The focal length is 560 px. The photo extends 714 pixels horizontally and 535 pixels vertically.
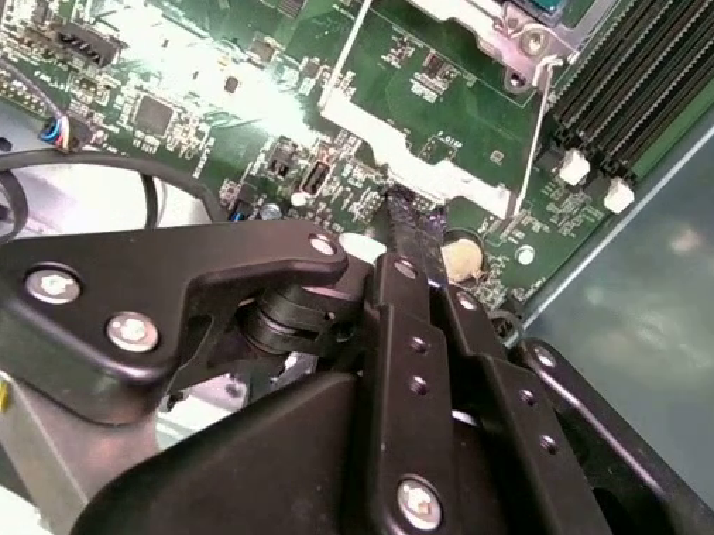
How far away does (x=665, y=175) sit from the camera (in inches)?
7.74

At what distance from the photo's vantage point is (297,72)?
186 mm

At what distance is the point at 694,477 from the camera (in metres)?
0.141

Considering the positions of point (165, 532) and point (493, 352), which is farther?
point (493, 352)

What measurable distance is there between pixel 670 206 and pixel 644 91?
0.131 feet

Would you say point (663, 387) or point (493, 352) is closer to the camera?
point (493, 352)

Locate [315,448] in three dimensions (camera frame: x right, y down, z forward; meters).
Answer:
(-0.005, 0.024, 0.073)

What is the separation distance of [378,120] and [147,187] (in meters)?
0.090

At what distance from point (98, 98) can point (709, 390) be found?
0.208 m

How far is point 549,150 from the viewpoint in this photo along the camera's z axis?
18.0 cm

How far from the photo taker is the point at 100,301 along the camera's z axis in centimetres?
7.3

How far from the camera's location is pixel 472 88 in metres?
0.188

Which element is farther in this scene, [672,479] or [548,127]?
[548,127]

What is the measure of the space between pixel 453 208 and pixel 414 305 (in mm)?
108

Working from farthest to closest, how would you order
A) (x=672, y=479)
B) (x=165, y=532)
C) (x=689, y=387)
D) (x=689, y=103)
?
(x=689, y=103) → (x=689, y=387) → (x=672, y=479) → (x=165, y=532)

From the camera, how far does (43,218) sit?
0.232 meters

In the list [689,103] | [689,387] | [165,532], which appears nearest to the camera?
[165,532]

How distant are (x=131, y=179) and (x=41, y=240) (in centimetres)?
15.3

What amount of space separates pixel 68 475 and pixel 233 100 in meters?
0.151

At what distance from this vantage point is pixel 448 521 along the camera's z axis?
0.206 feet

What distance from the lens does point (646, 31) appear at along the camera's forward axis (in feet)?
0.578

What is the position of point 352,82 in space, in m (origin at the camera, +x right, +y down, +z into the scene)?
(-0.002, -0.062, 0.187)

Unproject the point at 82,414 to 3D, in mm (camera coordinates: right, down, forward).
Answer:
(-34, 18, 69)
